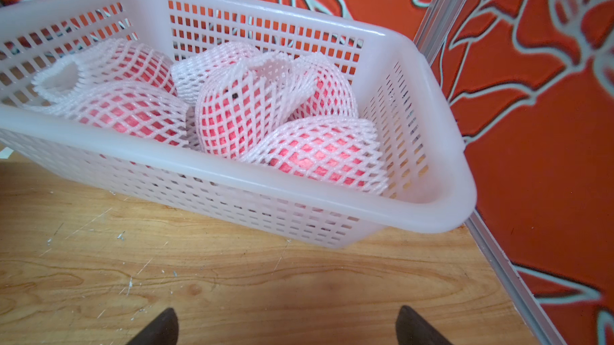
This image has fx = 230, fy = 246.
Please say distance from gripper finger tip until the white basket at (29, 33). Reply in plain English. Straight-line range from the fingertips to the white basket at (29, 33): 11.8 inches.
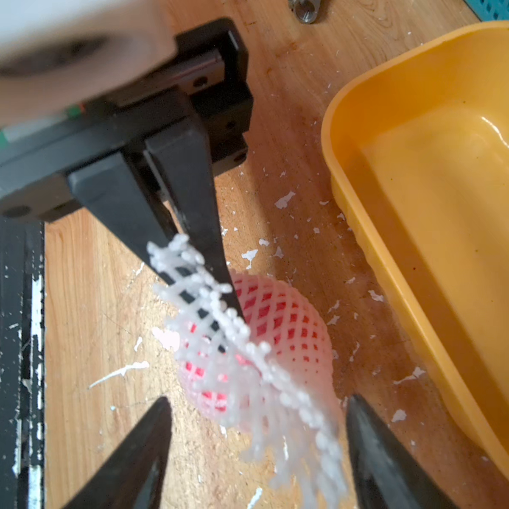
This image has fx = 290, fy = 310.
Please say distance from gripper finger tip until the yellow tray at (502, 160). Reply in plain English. Straight-line range from the fingertips to the yellow tray at (502, 160): 10.0 inches.
